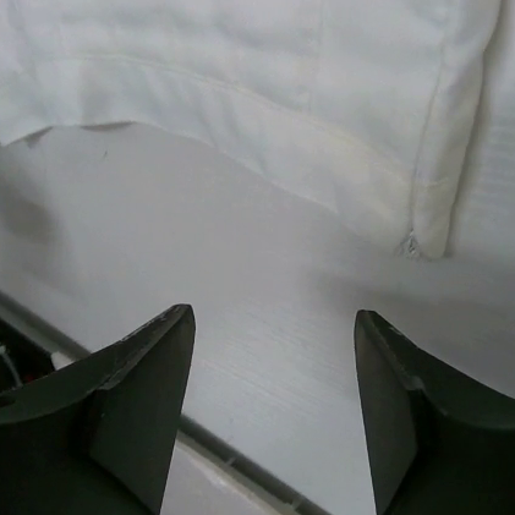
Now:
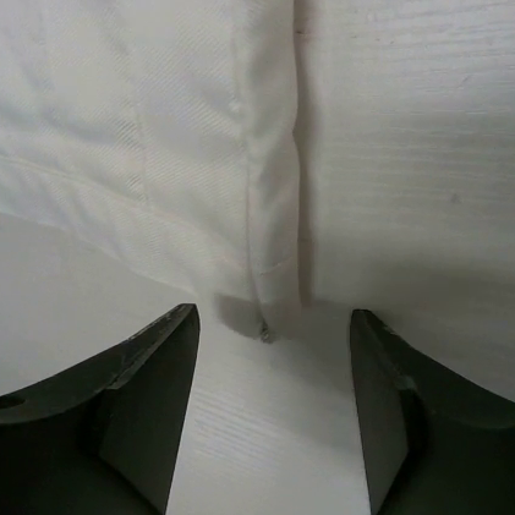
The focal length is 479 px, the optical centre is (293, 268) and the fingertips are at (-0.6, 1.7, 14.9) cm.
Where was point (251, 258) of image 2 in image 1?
[417, 171]
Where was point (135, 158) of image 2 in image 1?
[306, 68]
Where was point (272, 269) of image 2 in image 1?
[437, 183]
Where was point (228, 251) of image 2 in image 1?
[392, 164]
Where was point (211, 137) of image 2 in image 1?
[402, 45]
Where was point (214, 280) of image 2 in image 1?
[366, 196]
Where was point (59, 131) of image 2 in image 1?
[227, 38]
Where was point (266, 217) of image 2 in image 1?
[444, 129]
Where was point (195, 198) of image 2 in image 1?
[366, 109]
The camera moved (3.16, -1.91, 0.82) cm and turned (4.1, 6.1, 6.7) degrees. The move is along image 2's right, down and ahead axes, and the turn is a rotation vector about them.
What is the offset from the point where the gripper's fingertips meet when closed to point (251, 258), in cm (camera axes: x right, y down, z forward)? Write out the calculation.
In image 1: (417, 171)
Lens distortion: small
With the camera's turn undone = (417, 171) rotated by (-4.1, -6.1, -6.7) degrees = (353, 197)
Shift in x = 353 - 251 = 102 px
Pixels from centre = 353 - 293 = 60 px
Depth = (focal length * move right - pixels from centre * move ahead) / shift = (479 * 3.16 - 60 * 0.82) / 102 = (1513.64 - 49.2) / 102 = 1464.44 / 102 = 14.4 cm
Right of the camera = (x - centre x) * depth / focal length = (251 - 293) * 14.4 / 479 = -1.3 cm
Down from the camera = (y - centre y) * depth / focal length = (258 - 268) * 14.4 / 479 = -0.3 cm
From the fingertips = (right, down, depth) - fingertips = (-1.3, -0.3, 14.4) - (-0.6, 1.7, 14.9) = (-0.7, -2.0, -0.5) cm
Would the fingertips close on that exact spot? maybe
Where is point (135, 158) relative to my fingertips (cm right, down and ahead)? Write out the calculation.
In image 1: (306, 68)
Lens distortion: small
With the camera's turn undone = (306, 68) rotated by (-4.1, -6.1, -6.7) degrees = (234, 109)
Shift in x = 234 - 135 = 99 px
Pixels from centre = 234 - 293 = -59 px
Depth = (focal length * move right - pixels from centre * move ahead) / shift = (479 * 3.16 - (-59) * 0.82) / 99 = (1513.64 - (-48.38)) / 99 = 1562.02 / 99 = 15.8 cm
Right of the camera = (x - centre x) * depth / focal length = (135 - 293) * 15.8 / 479 = -5.2 cm
Down from the camera = (y - centre y) * depth / focal length = (158 - 268) * 15.8 / 479 = -3.6 cm
From the fingertips = (right, down, depth) - fingertips = (-5.2, -3.6, 15.8) - (-0.6, 1.7, 14.9) = (-4.6, -5.3, 0.9) cm
Would the fingertips close on that exact spot? no
